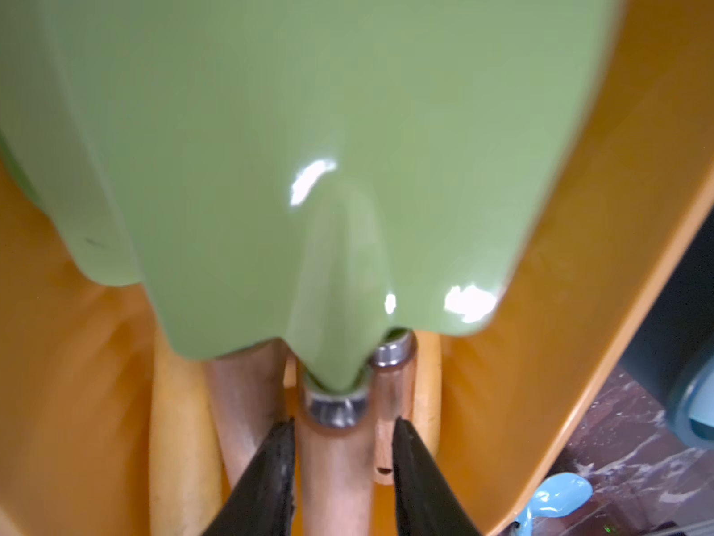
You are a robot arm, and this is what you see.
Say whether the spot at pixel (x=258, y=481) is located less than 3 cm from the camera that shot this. no
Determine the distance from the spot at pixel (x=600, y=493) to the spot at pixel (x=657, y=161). 38.0 cm
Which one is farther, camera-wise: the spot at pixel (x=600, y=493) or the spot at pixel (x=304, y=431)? the spot at pixel (x=600, y=493)
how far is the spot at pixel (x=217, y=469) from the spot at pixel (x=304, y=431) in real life 4.6 cm
